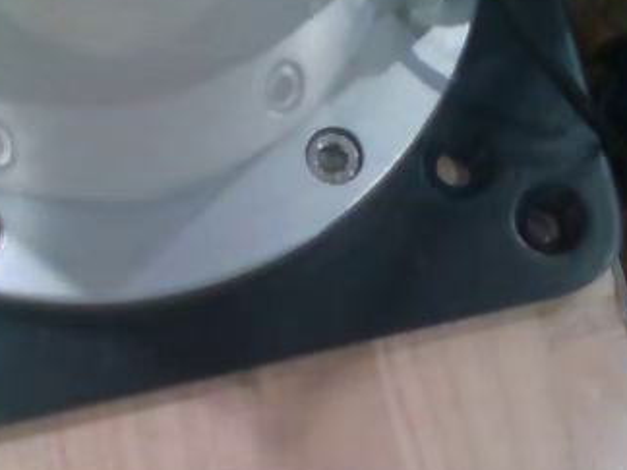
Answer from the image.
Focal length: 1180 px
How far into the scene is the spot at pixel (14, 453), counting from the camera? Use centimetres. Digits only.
17.8

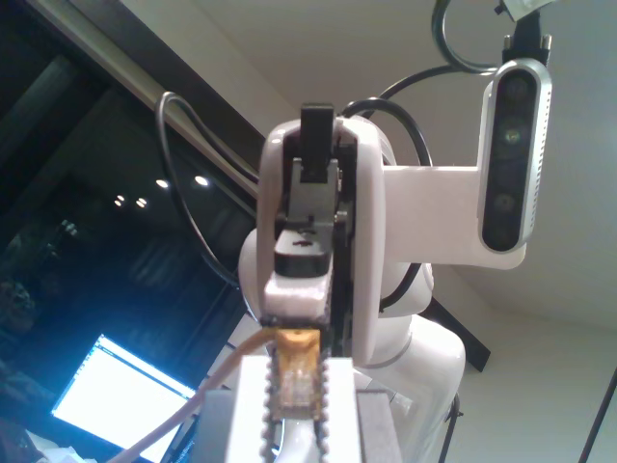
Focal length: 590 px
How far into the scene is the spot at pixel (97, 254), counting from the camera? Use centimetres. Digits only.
316.6

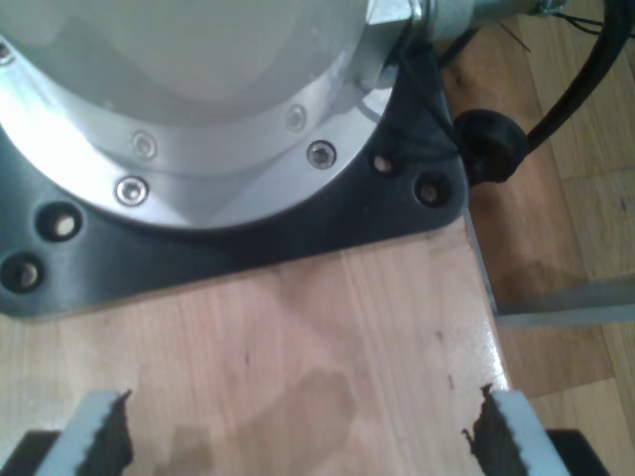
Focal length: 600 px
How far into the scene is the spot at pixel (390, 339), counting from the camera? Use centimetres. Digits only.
18.7

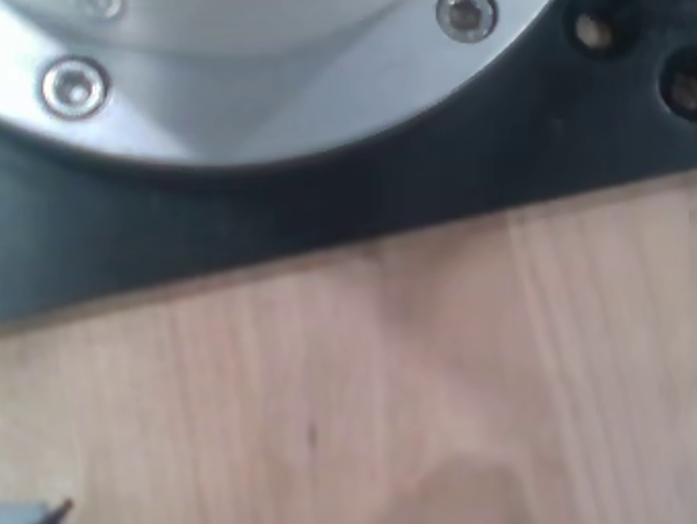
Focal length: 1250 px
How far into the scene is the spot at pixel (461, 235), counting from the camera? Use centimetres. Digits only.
18.7

